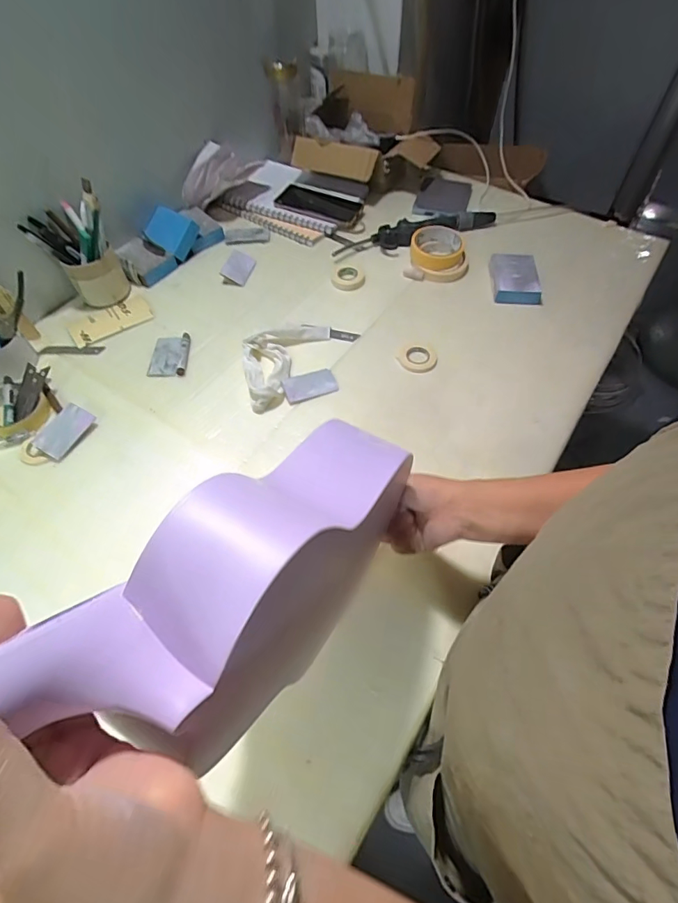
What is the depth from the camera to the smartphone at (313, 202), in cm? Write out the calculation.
Edge pixels: (280, 193), (360, 215)
Real size across the view ≈ 15.3 cm
Size in pixels = √((360 − 280)² + (215 − 193)²) = 83 px
Focal length ≈ 450 px
Depth = focal length × real size ÷ size in pixels = 450 × 15.3 ÷ 83 = 83.0 cm
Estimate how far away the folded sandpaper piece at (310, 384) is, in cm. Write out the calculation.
Edge pixels: (284, 393), (335, 378)
Real size across the view ≈ 7.5 cm
Size in pixels = √((335 − 284)² + (393 − 378)²) = 53 px
Depth = focal length × real size ÷ size in pixels = 450 × 7.5 ÷ 53 = 63.7 cm
